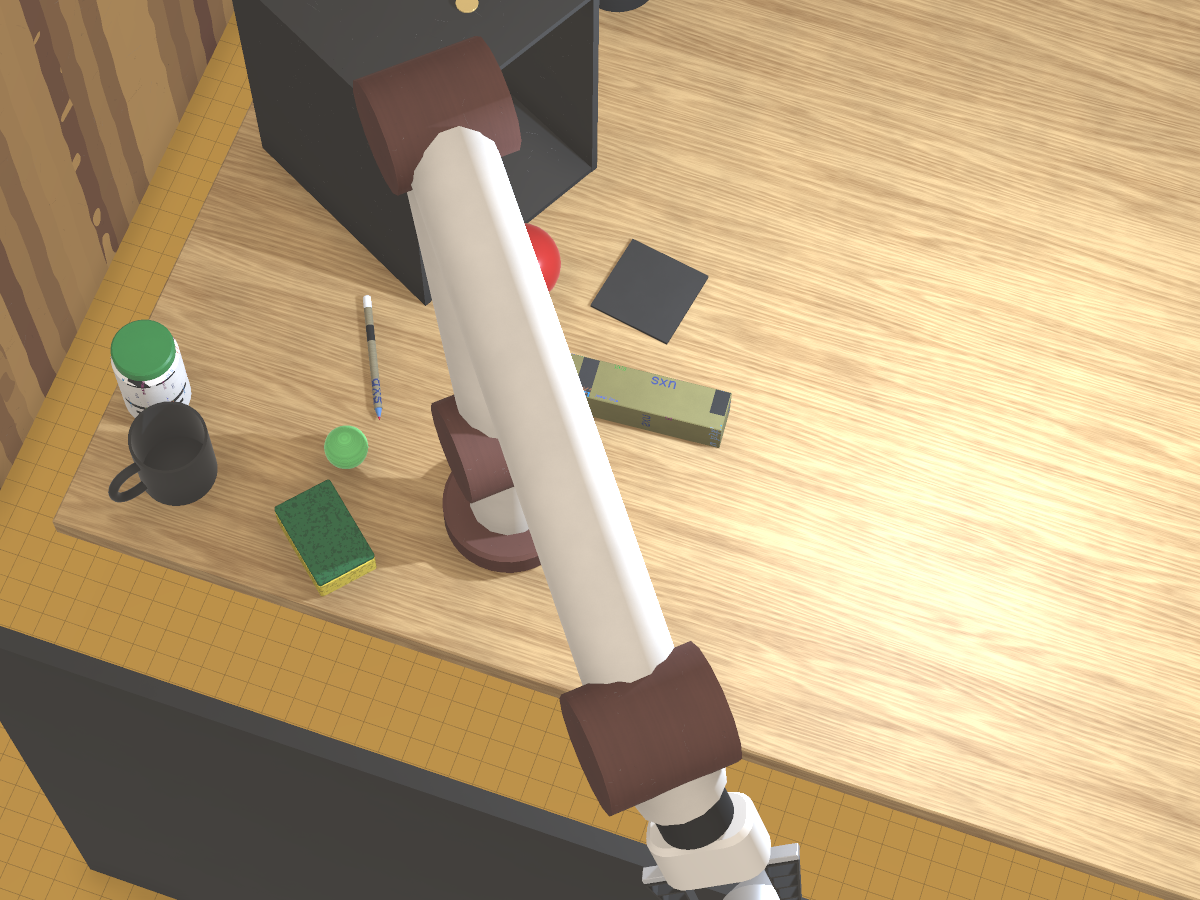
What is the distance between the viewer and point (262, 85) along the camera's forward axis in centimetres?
261.9

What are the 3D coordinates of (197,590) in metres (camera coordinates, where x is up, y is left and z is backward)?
(-0.176, 0.504, -3.288)

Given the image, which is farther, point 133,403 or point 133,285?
point 133,285

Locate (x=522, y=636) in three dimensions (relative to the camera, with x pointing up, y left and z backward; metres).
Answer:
(-0.180, 0.075, -2.531)

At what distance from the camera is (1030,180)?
2751 mm

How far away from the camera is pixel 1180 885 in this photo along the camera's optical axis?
2432 millimetres

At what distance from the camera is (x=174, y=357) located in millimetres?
2544

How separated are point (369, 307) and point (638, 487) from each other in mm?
336

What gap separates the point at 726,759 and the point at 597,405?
70.7cm

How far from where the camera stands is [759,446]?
8.592 ft

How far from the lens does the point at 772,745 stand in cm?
248.7

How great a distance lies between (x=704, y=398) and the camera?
259.4 centimetres

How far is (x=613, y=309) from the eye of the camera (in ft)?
8.786

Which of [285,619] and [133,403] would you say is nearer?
[133,403]

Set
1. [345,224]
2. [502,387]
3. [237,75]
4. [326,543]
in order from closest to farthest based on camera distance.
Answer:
[502,387], [326,543], [345,224], [237,75]

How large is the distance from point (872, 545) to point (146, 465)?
722 mm

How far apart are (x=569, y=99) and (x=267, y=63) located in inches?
12.36

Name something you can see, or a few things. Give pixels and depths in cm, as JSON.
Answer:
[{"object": "sponge", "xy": [325, 537], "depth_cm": 253.7}, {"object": "box", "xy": [653, 401], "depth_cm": 259.2}]
